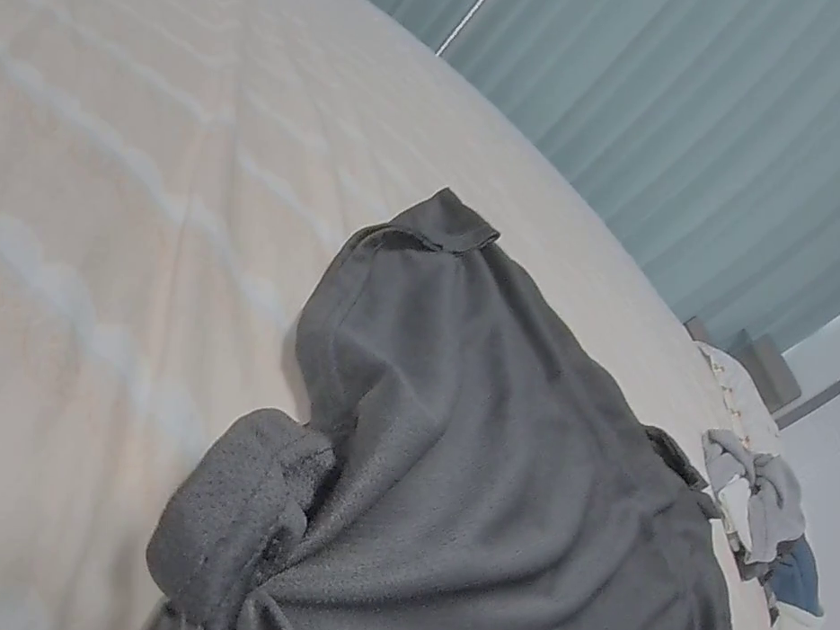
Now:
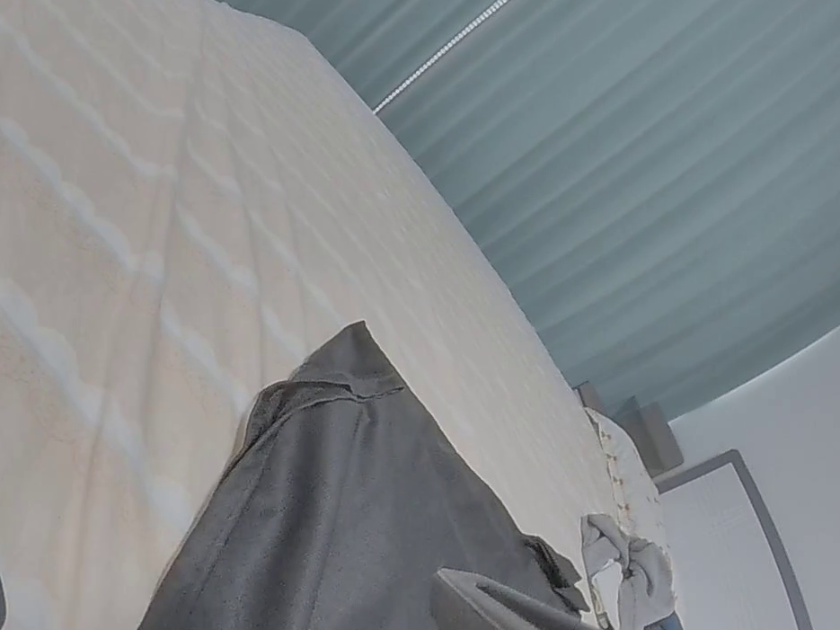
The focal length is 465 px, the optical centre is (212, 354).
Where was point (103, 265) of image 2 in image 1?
[185, 116]
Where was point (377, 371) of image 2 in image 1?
[469, 226]
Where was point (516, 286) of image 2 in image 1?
[607, 220]
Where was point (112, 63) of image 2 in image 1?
out of view
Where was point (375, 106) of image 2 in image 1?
[435, 48]
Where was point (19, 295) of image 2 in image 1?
[111, 126]
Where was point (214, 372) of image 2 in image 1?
[300, 204]
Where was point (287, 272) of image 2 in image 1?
[363, 147]
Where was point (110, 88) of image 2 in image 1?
[173, 9]
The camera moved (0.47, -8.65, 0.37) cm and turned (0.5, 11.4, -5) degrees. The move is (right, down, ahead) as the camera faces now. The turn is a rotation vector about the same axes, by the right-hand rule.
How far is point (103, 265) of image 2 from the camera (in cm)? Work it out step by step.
Match in image 1: (185, 116)
Lens distortion: too large to triangulate
Depth ≈ 22.9 cm
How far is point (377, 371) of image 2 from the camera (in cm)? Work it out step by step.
Match in image 1: (469, 226)
Lens distortion: too large to triangulate
Depth ≈ 33.9 cm
